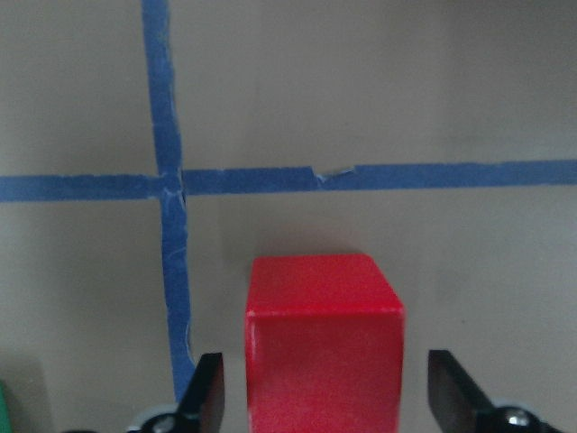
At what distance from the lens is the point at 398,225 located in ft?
0.59

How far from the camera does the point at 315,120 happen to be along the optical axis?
0.567 ft

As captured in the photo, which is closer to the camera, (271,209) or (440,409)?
(440,409)

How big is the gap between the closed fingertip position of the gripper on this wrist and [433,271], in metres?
0.07

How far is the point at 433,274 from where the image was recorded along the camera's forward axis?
0.607 ft

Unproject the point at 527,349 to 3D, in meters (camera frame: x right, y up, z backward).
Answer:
(0.110, -0.063, -0.195)

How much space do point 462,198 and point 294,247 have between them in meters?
0.07

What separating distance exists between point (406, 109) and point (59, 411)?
207 millimetres

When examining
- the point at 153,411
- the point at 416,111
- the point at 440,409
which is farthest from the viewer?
the point at 153,411

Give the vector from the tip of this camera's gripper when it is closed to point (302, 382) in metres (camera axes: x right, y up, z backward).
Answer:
(-0.008, -0.005, 0.001)

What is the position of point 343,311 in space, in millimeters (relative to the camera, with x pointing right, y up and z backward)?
(19, -36, -155)

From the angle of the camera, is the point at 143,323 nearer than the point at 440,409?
No

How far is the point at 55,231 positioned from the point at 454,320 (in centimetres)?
17.9

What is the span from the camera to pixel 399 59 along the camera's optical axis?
0.17 m

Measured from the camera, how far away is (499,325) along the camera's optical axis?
191mm

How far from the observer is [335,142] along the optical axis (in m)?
0.17

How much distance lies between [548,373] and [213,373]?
0.527 ft

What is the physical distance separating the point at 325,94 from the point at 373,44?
2.8 cm

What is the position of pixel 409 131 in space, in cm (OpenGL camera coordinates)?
(4.9, 3.5, -17.4)

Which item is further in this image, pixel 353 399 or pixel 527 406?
pixel 527 406

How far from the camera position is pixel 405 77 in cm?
17.3

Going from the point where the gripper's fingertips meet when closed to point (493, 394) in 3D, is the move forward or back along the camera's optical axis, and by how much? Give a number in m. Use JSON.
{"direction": "back", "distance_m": 0.043}

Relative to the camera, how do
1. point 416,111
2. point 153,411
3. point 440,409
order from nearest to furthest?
point 440,409
point 416,111
point 153,411

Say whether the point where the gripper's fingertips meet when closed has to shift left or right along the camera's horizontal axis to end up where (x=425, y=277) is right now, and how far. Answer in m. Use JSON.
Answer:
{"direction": "right", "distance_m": 0.047}

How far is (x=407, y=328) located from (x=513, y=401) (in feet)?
0.23

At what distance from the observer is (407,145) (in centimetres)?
17.5

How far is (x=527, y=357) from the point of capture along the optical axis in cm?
19.6
